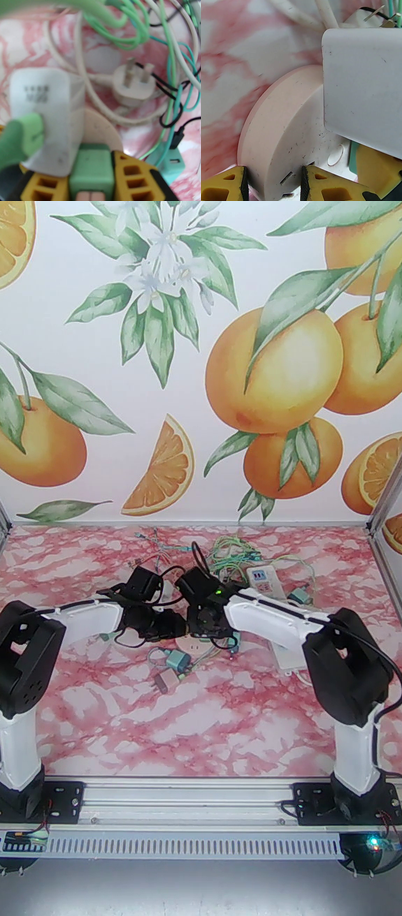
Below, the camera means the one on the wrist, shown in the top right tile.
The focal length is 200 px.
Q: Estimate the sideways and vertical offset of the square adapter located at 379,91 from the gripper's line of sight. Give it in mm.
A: 43 millimetres right and 50 millimetres up, then it's aligned.
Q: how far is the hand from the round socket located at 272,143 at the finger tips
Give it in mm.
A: Something like 21 millimetres.
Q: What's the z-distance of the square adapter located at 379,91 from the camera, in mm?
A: I'd estimate 62 millimetres.
